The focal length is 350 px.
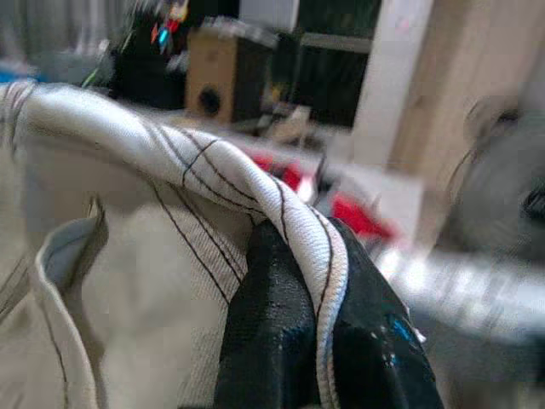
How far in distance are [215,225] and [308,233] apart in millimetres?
32

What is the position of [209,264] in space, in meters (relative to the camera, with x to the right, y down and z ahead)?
(-0.017, 0.016, 0.091)

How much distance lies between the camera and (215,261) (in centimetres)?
9.0

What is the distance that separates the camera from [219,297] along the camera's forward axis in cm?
8.8

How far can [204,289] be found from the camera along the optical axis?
0.297 ft

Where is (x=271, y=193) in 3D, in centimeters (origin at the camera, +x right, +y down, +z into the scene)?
(-0.1, -0.3, 7.6)

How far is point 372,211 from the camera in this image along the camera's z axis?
63.4cm

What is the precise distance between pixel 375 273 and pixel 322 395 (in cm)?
2.3

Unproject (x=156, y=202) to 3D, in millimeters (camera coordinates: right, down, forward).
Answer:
(-36, -1, 106)

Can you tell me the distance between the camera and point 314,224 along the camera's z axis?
0.069 meters

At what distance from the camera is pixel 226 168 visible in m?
0.086

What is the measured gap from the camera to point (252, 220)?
0.086 metres

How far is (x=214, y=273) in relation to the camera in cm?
9.0

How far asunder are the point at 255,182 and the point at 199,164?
2.0 cm

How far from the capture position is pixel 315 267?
6.2 centimetres

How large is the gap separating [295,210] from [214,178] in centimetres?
2.7
